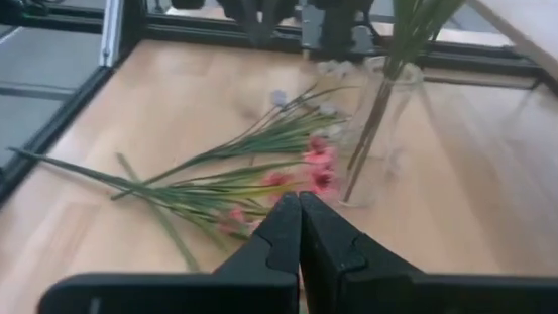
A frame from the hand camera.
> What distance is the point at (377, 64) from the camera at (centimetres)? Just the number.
27.2
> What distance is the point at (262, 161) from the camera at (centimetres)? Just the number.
37.7
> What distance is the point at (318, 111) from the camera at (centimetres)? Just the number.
45.6
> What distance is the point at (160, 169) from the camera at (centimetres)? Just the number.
35.1
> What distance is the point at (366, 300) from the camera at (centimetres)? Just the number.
5.3
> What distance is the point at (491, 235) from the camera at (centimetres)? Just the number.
32.9
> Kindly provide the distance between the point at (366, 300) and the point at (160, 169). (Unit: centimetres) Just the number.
33.1
